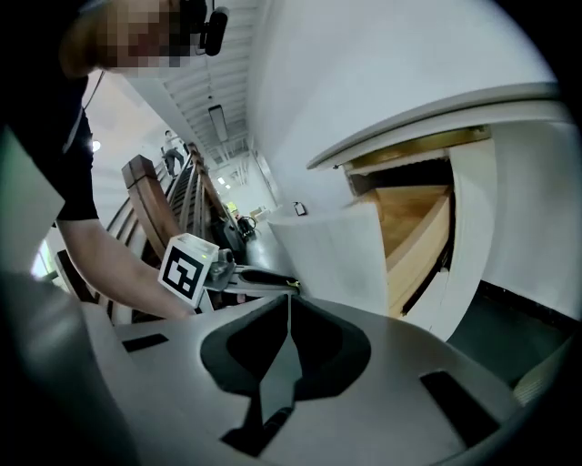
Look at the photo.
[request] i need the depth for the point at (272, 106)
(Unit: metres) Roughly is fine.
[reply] Roughly 1.26 metres
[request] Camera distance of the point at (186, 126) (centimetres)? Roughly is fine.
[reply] Roughly 153 centimetres
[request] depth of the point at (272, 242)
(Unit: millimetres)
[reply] Roughly 2316 millimetres
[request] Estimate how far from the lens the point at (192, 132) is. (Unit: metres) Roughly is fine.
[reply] Roughly 1.76 metres
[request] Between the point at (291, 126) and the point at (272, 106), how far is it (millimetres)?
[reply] Roughly 446 millimetres
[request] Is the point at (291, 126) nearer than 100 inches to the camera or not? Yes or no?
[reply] Yes
